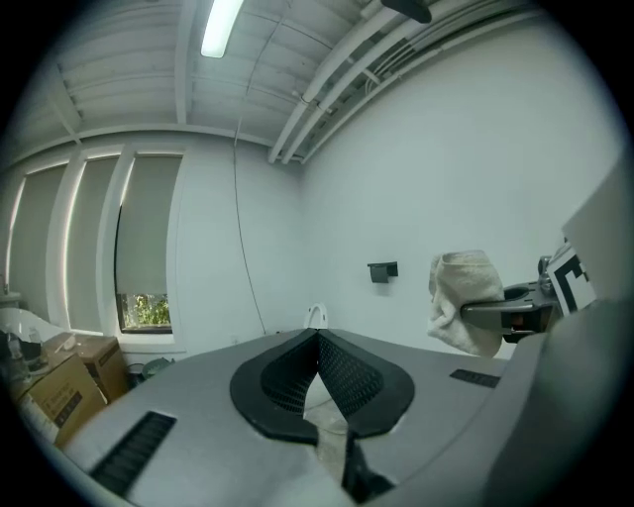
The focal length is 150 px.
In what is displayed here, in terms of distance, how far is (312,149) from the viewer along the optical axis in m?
1.755

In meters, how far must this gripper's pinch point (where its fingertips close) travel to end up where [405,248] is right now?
0.985

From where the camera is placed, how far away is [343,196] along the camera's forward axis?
138.8cm

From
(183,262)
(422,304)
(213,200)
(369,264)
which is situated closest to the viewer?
(422,304)

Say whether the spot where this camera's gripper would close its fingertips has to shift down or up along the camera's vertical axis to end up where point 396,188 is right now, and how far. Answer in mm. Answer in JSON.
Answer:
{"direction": "up", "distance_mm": 506}

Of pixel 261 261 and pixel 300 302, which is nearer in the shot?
pixel 261 261

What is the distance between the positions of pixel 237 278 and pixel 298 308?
0.818 m

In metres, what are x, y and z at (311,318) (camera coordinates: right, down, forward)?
(-0.052, 0.592, 1.273)

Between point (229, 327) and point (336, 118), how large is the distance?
268.1 cm

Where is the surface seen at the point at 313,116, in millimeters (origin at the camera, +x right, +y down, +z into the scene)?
(-39, -1373, 1197)

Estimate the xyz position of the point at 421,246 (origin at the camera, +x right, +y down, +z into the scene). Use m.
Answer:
(0.643, -0.039, 0.816)

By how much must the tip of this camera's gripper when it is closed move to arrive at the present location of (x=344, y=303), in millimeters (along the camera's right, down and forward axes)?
(247, 433, 1256)

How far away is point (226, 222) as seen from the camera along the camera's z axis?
1.510 m

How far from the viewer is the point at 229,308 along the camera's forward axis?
1401 mm

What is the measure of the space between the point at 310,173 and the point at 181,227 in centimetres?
167.8

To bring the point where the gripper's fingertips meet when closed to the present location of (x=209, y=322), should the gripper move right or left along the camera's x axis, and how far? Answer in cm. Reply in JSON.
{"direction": "left", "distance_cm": 112.0}

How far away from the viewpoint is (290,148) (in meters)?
1.618

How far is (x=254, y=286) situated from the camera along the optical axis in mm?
1578

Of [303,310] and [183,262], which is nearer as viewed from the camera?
[183,262]

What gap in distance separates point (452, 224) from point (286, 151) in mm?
1989

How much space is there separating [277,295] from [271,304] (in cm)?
12.5

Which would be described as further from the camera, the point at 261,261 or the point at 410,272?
the point at 261,261

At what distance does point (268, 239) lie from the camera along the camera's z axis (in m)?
1.746

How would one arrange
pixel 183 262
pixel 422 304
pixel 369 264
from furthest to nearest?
pixel 183 262 → pixel 369 264 → pixel 422 304

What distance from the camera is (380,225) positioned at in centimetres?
106.1

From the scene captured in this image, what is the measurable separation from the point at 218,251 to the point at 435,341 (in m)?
2.009

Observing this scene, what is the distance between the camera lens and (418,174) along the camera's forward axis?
0.798m
